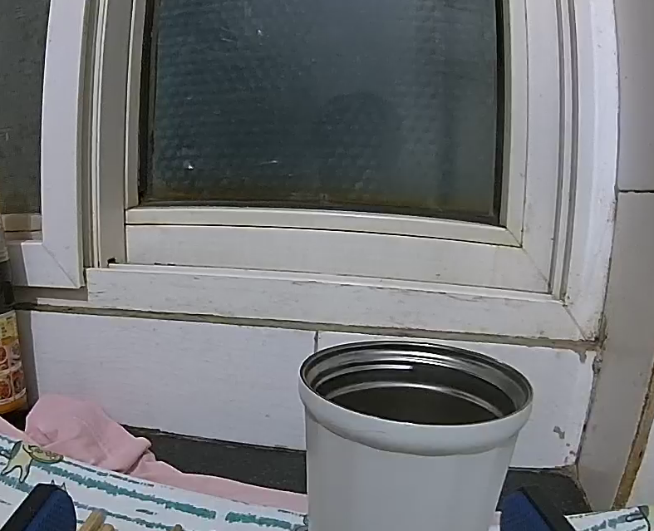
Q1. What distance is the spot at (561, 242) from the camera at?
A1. 37.9 cm.

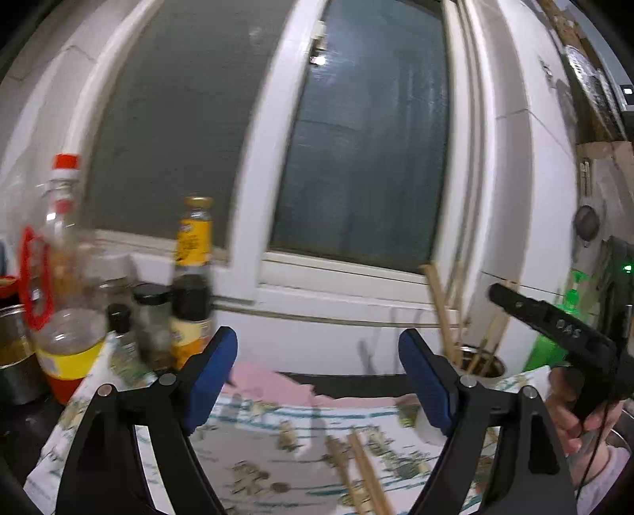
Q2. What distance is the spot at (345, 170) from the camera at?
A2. 41.1 cm.

